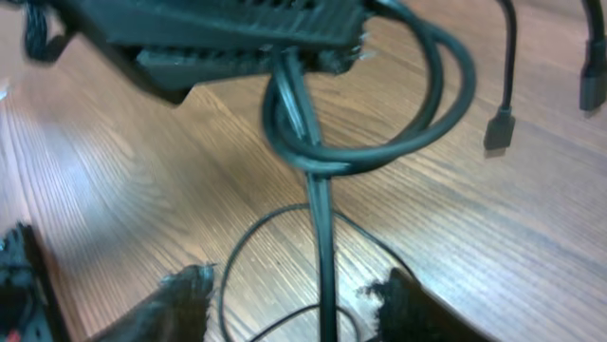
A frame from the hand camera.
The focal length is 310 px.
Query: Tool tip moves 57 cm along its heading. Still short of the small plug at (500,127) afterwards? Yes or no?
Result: No.
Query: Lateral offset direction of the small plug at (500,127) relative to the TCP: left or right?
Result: Right.
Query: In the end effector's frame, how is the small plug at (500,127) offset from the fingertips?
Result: Right: 22.4 cm; down: 2.9 cm; forward: 26.4 cm.
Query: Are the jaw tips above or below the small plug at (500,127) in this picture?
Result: Below.
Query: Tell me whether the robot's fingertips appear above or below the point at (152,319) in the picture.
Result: Above.
